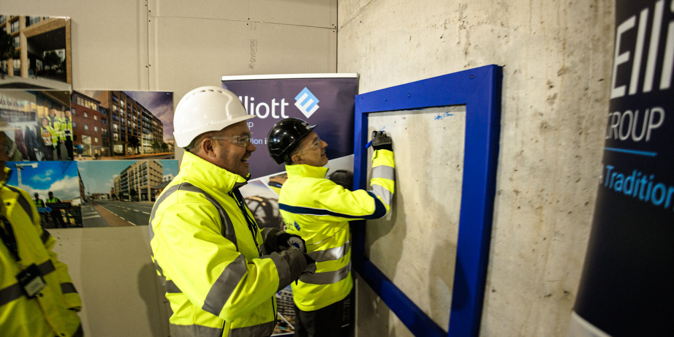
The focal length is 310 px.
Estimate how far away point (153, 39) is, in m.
1.62
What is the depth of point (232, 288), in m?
0.74
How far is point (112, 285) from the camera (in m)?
1.71
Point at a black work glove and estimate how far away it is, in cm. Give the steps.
Location: (281, 240)
Edge pixels: (262, 235), (305, 246)
Size in the image = sqrt((305 - 262)**2 + (246 - 235)**2) = 44 px
Actual size ~ 16.5 cm
Distance from the camera = focal length * actual size / size in the image = 310 * 16.5 / 44 = 116.2 cm
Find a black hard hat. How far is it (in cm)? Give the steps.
Location: (286, 138)
Edge pixels: (271, 156), (302, 120)
Size in the image = sqrt((302 - 271)**2 + (156 - 120)**2) = 48 px
Actual size ~ 20.3 cm
Distance from the camera = focal length * actual size / size in the image = 310 * 20.3 / 48 = 131.1 cm
